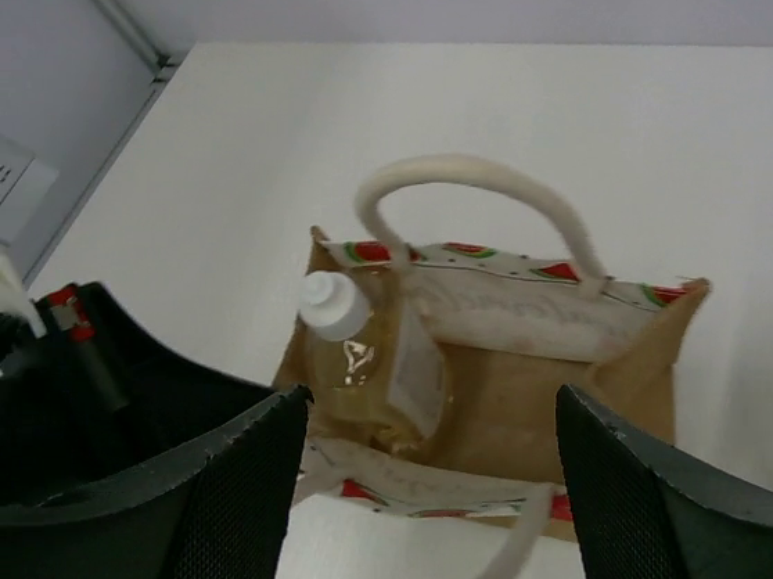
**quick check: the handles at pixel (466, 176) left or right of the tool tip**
right

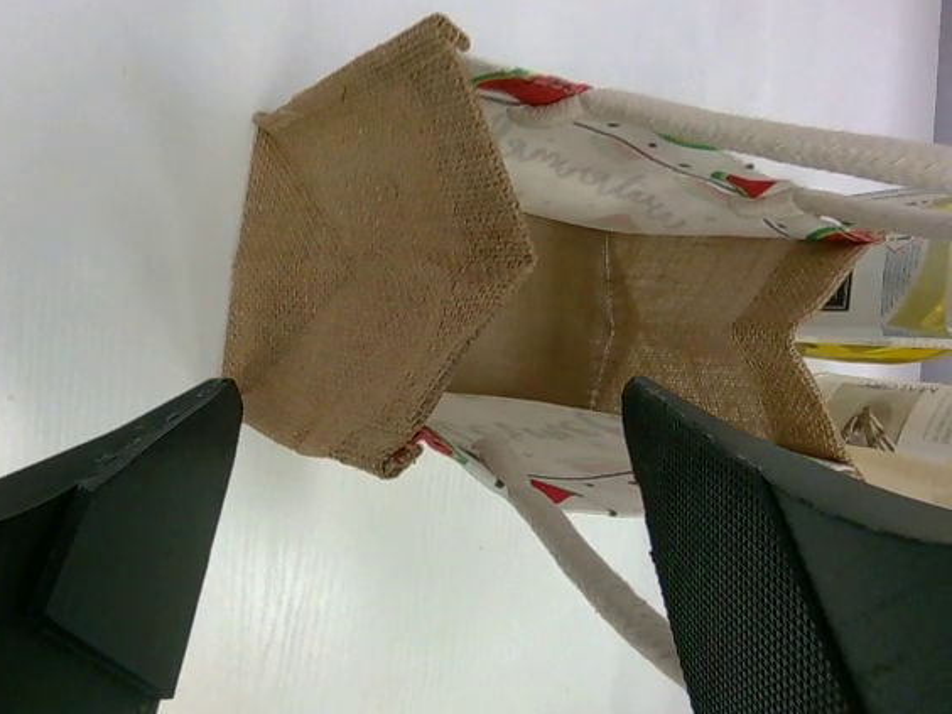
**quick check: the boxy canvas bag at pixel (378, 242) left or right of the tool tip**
left

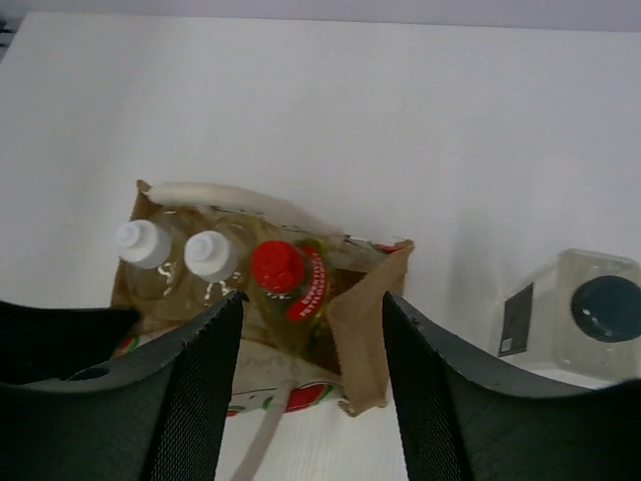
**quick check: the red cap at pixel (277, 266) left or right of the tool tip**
left

